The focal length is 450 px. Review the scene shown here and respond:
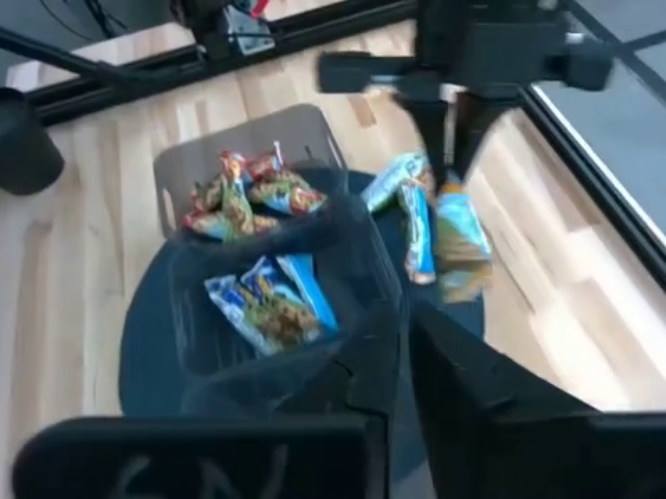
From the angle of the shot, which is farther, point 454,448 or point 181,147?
point 181,147

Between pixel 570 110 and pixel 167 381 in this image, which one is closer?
pixel 167 381

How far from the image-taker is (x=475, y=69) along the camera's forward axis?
24.3 centimetres

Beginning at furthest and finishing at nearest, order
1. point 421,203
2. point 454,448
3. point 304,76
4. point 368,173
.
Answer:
point 304,76
point 368,173
point 421,203
point 454,448

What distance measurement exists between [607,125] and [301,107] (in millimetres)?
1543

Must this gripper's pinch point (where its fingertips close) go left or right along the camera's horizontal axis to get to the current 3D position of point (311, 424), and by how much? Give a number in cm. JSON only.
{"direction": "left", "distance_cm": 2.1}

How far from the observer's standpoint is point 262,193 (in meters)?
0.531

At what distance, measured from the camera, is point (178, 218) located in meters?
0.518

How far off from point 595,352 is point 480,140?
24.8 cm

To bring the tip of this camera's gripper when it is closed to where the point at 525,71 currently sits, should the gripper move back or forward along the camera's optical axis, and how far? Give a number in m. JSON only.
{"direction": "forward", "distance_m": 0.134}

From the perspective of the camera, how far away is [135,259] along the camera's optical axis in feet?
1.806

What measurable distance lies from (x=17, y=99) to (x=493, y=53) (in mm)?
614

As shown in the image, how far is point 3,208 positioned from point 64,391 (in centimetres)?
29.9

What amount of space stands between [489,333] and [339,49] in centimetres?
50.1

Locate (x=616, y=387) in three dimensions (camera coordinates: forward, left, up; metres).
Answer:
(0.386, -0.255, -0.124)

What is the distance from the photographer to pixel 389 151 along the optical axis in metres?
0.577

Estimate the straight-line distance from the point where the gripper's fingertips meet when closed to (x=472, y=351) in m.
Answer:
0.033

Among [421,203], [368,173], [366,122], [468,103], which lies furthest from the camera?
[366,122]

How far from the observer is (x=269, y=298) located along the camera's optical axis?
0.452 m

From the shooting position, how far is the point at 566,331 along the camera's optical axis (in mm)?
420

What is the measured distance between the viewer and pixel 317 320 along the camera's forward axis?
42.4 centimetres

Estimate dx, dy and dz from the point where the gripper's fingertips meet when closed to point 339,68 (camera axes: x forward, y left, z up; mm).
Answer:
(155, 15, 123)

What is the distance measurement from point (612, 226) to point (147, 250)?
1.743 feet

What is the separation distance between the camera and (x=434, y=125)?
293 mm

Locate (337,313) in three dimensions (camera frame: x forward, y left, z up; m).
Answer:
(0.463, -0.006, -0.065)

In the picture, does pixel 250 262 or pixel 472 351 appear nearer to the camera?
pixel 472 351

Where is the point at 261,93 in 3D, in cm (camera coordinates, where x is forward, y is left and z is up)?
(67.7, 10.4, 23.1)
